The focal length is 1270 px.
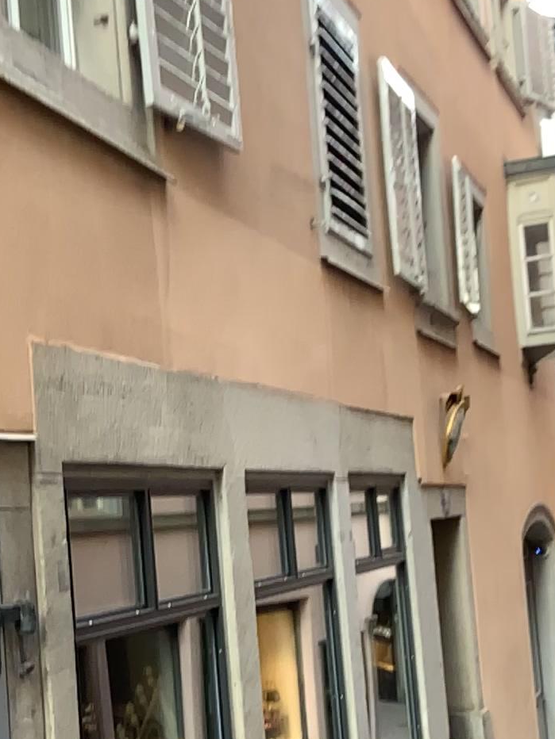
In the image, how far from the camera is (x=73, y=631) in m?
3.68

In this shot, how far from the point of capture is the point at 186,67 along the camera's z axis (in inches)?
185

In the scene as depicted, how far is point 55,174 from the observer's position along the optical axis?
3676 mm

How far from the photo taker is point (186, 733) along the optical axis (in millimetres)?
4315

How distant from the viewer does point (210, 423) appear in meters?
4.59

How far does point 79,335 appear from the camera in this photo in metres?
3.69

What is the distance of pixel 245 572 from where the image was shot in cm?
478

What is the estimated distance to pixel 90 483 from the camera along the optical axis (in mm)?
3775

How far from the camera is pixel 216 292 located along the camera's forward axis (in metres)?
4.75
